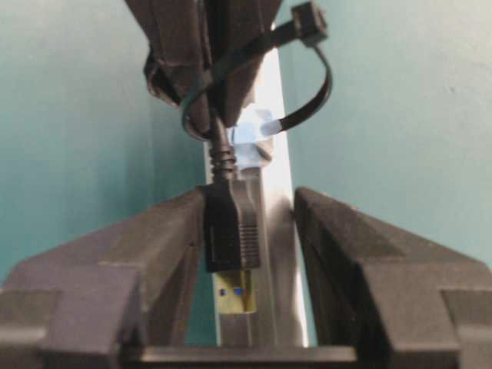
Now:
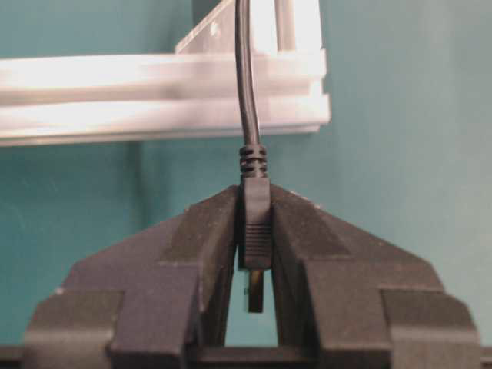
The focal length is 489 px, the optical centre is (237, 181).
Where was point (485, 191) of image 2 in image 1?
out of view
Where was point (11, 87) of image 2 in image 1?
out of view
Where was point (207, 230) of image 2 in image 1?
on the gripper
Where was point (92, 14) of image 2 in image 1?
out of view
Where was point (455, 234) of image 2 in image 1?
out of view
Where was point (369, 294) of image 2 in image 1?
on the gripper
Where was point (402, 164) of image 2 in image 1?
out of view
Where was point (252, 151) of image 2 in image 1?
moved
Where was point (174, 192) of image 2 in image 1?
out of view
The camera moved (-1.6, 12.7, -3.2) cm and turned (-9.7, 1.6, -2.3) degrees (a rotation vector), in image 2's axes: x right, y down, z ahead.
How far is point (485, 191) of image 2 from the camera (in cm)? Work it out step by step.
In image 1: out of view, so can't triangulate
Depth: about 22.4 cm
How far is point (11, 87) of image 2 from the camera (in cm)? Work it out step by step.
In image 1: out of view, so can't triangulate
Depth: about 18.3 cm
